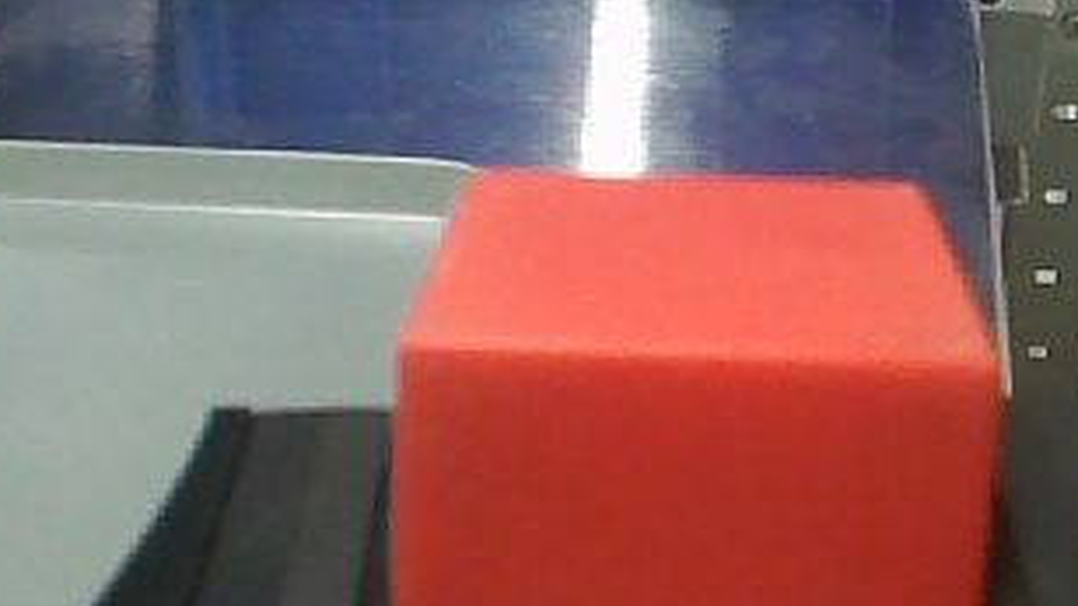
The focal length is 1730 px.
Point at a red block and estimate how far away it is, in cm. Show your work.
Location: (698, 432)
Edges: (394, 511), (985, 539)
Apparent size = sqrt((985 - 394)**2 + (539 - 511)**2) = 592 px
Real size ~ 3.3 cm
Distance = focal length * real size / apparent size = 1730 * 3.3 / 592 = 9.6 cm
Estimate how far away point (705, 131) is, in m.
0.58
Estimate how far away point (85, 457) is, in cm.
44.7
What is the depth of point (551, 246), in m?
0.10
